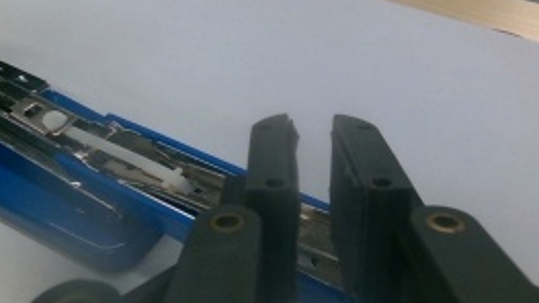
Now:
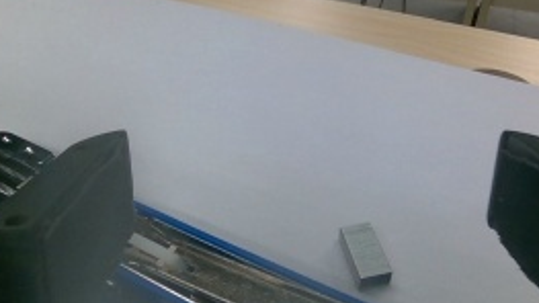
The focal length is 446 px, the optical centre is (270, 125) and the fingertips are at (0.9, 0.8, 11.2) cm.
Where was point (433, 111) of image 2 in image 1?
[438, 61]
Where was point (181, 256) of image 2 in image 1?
[187, 179]
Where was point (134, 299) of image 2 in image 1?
[134, 226]
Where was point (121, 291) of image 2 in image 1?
[123, 216]
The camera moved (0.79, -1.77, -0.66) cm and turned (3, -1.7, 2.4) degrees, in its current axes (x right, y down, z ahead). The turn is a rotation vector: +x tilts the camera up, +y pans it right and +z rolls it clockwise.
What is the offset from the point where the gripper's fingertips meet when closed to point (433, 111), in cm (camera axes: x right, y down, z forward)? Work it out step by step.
In image 1: (438, 61)
Lens distortion: small
Corrected for the turn = (438, 61) rotated by (-3, 1.7, -2.4) degrees = (450, 77)
Disparity in y = 77 - 111 = -34 px
Pixels from centre = 77 - 125 = -48 px
Depth = (focal length * move down - pixels from centre * move ahead) / disparity = (446 * (-1.77) - (-48) * (-0.66)) / (-34) = (-789.42 - 31.68) / (-34) = -821.1 / (-34) = 24.2 cm
Right of the camera = (x - centre x) * depth / focal length = (433 - 270) * 24.2 / 446 = 8.8 cm
Down from the camera = (y - centre y) * depth / focal length = (111 - 125) * 24.2 / 446 = -0.8 cm
From the fingertips = (right, down, depth) - fingertips = (8.8, -0.8, 24.2) - (0.9, 0.8, 11.2) = (7.9, -1.6, 13.0) cm
Would closing now pinch that exact spot? no
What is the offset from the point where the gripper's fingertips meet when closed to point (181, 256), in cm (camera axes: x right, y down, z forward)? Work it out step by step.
In image 1: (187, 179)
Lens distortion: small
Corrected for the turn = (187, 179) rotated by (-3, 1.7, -2.4) degrees = (203, 206)
Disparity in y = 206 - 256 = -50 px
Pixels from centre = 206 - 125 = 81 px
Depth = (focal length * move down - pixels from centre * move ahead) / disparity = (446 * (-1.77) - 81 * (-0.66)) / (-50) = (-789.42 - (-53.46)) / (-50) = -735.96 / (-50) = 14.7 cm
Right of the camera = (x - centre x) * depth / focal length = (181 - 270) * 14.7 / 446 = -2.9 cm
Down from the camera = (y - centre y) * depth / focal length = (256 - 125) * 14.7 / 446 = 4.3 cm
From the fingertips = (right, down, depth) - fingertips = (-2.9, 4.3, 14.7) - (0.9, 0.8, 11.2) = (-3.8, 3.5, 3.5) cm
Would closing now pinch that exact spot? no
